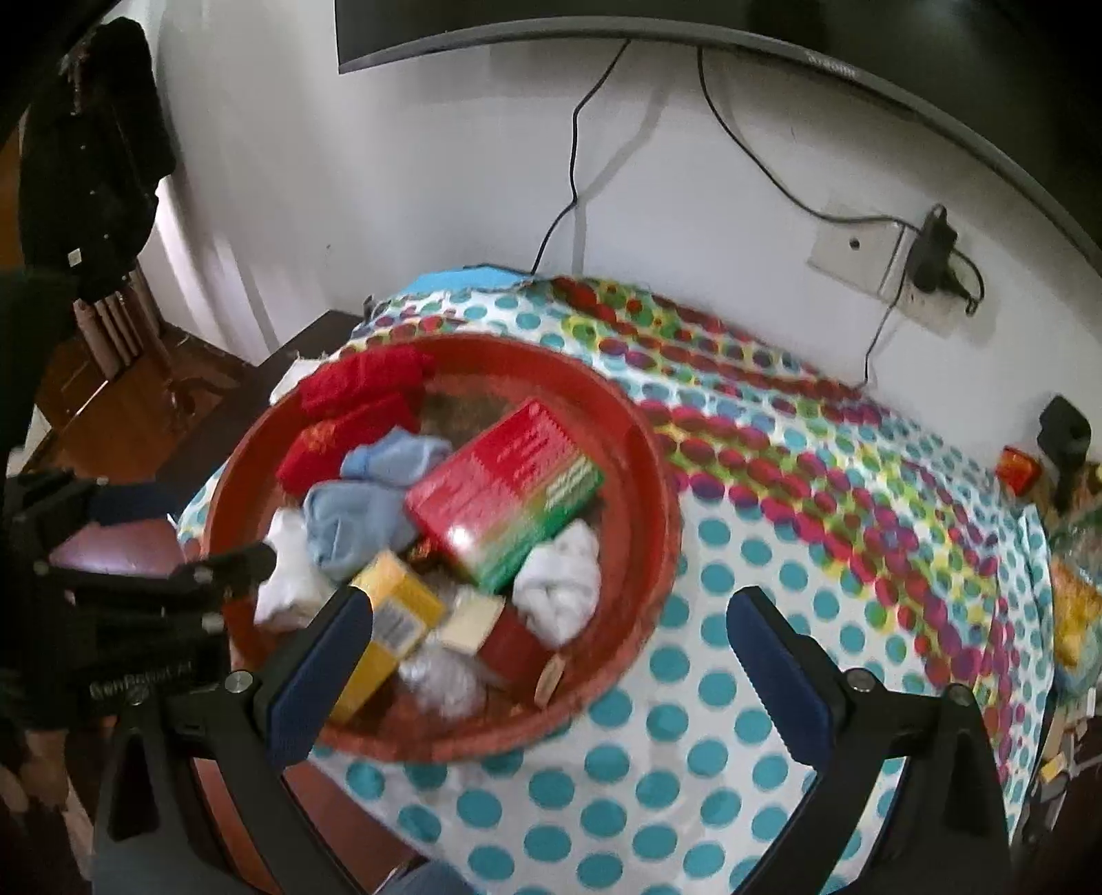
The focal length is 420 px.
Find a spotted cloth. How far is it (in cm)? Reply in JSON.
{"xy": [757, 551], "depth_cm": 26.8}
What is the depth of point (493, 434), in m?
0.251
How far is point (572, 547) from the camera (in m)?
0.238
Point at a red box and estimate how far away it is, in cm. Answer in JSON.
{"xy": [502, 496], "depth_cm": 24.0}
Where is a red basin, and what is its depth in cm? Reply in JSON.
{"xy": [647, 482], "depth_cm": 27.7}
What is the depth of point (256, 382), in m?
0.598
